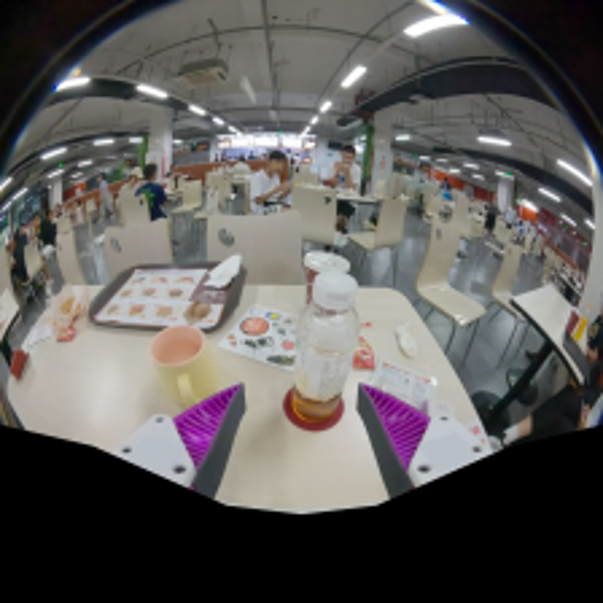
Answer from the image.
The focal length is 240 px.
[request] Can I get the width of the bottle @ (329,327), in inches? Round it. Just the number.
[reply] 2
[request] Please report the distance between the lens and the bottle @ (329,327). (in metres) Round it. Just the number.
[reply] 0.21
